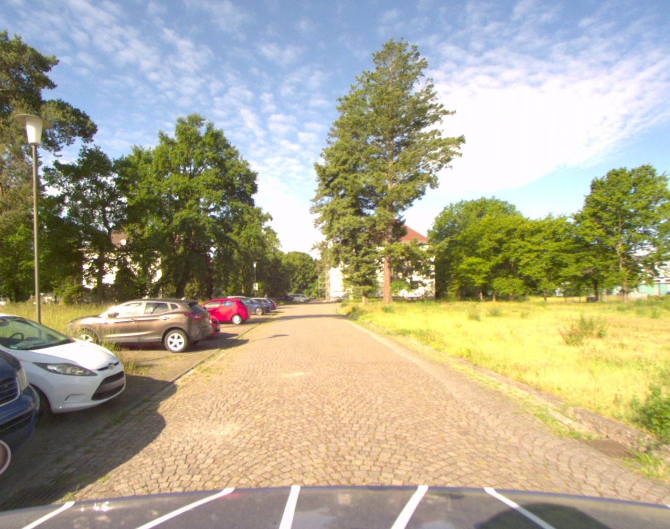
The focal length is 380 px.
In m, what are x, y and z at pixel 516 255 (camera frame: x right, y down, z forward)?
(19.87, -0.83, 44.85)

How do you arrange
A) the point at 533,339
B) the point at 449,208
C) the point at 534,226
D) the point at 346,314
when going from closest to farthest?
the point at 533,339 → the point at 346,314 → the point at 534,226 → the point at 449,208

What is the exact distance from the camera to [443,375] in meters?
8.14

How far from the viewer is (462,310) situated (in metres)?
30.1

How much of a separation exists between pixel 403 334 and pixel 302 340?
3701mm

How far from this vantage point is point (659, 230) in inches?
1205

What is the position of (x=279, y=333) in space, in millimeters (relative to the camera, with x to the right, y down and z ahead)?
(-2495, 3033, 16067)

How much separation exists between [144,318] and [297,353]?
4586 mm

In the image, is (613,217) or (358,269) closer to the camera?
(613,217)

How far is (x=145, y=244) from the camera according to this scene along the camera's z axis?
39.8 meters

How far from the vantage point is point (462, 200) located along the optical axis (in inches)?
2752

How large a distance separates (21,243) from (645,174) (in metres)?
67.3

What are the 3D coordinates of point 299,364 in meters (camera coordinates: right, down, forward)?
(-0.90, 2.43, 8.85)

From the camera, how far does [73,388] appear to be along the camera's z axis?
4394 mm

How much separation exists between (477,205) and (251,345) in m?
61.4

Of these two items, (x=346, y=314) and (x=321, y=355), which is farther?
(x=346, y=314)

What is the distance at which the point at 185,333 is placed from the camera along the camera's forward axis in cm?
1041

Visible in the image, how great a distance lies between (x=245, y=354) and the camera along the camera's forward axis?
1075 centimetres

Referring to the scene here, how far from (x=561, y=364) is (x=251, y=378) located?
691 cm

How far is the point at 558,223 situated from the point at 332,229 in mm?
24254

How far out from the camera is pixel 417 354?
1094 cm

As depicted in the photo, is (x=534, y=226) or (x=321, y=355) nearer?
(x=321, y=355)

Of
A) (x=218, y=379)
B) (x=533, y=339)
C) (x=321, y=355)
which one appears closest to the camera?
(x=218, y=379)
